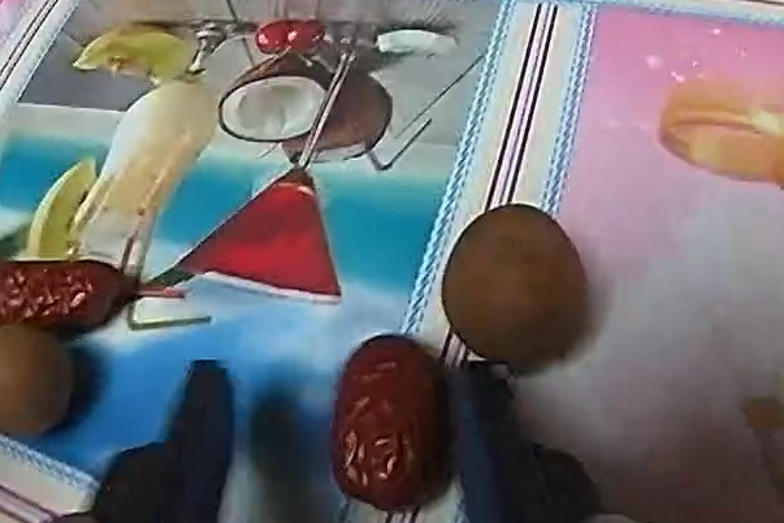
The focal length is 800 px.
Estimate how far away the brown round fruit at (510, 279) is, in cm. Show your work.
Real size ~ 2.5 cm
Edge pixels: (492, 210), (535, 368)
Size in the image = sqrt((535 - 492)**2 + (368 - 210)**2) = 164 px
Depth = focal length * real size / size in the image = 800 * 2.5 / 164 = 12.2 cm
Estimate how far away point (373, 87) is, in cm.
17.0
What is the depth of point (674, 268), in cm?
12.9
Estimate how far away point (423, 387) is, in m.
0.116
